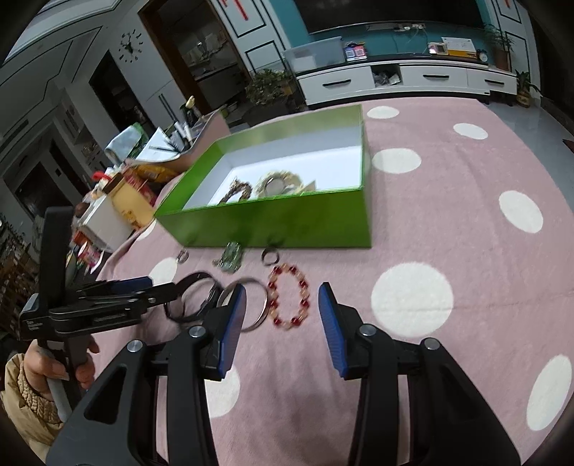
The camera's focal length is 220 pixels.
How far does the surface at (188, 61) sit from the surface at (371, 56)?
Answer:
roughly 130.3 in
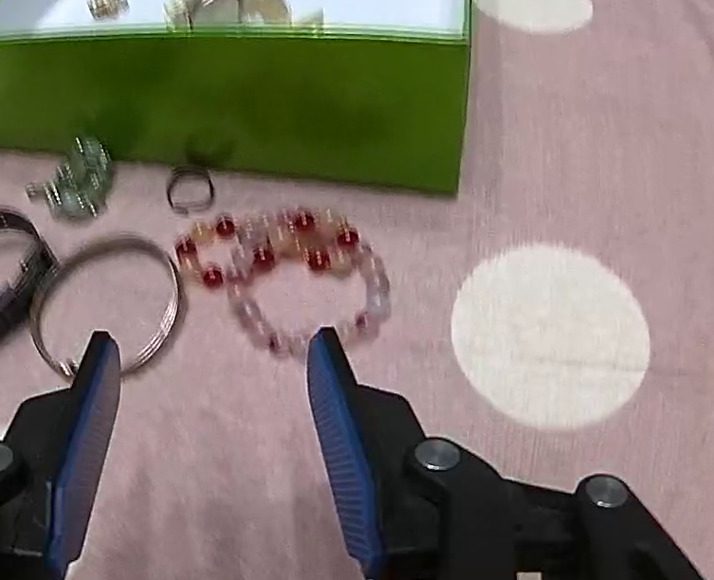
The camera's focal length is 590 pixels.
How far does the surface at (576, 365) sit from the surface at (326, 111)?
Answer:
roughly 4.8 in
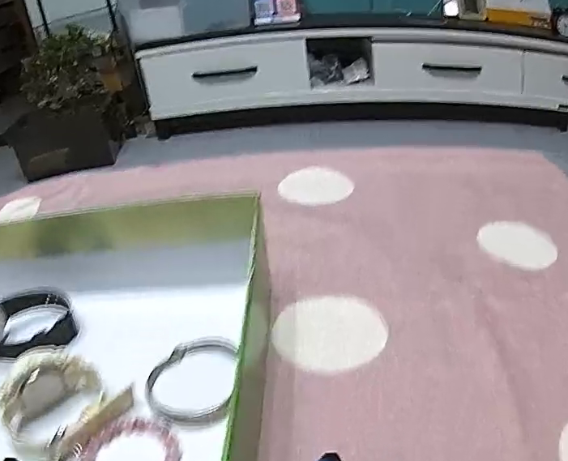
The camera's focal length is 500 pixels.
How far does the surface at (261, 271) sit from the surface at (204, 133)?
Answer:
roughly 67.2 in
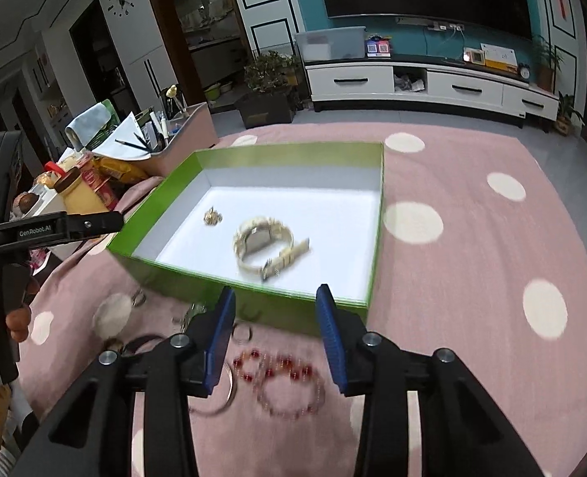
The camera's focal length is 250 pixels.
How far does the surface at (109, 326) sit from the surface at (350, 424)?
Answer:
roughly 11.3 in
